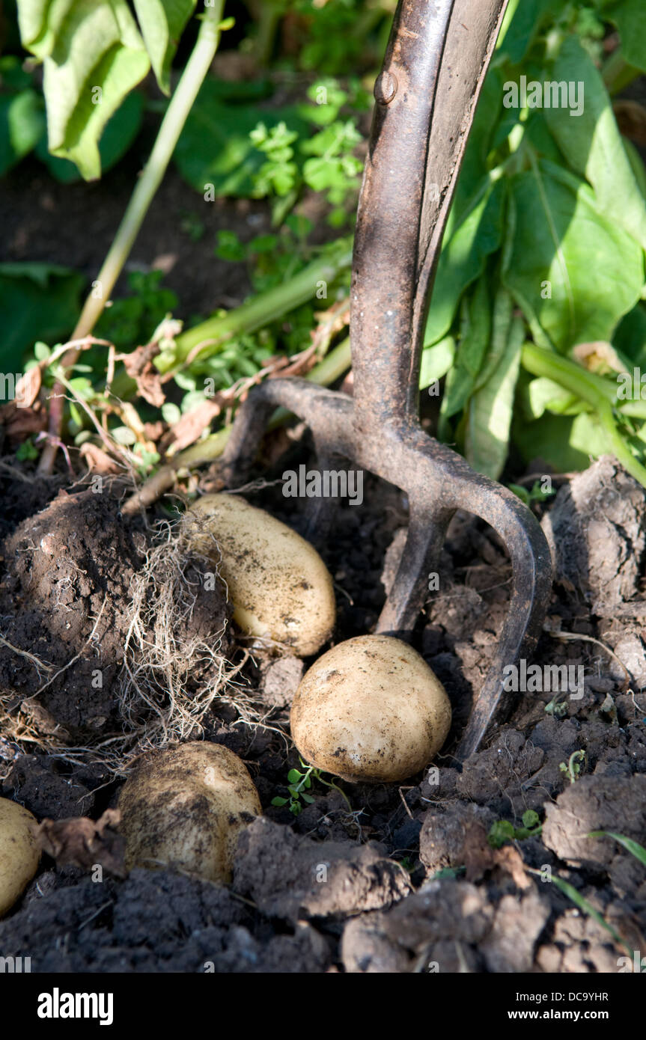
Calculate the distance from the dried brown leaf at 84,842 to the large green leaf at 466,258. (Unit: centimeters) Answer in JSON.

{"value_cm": 39.7}

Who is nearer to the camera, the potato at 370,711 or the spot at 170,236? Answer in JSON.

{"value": "potato at 370,711"}

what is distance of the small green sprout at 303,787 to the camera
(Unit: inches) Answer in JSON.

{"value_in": 23.3}

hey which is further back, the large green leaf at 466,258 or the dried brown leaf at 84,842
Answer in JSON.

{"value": "large green leaf"}

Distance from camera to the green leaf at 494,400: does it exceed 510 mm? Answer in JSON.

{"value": true}

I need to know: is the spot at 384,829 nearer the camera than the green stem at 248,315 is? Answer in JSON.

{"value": true}

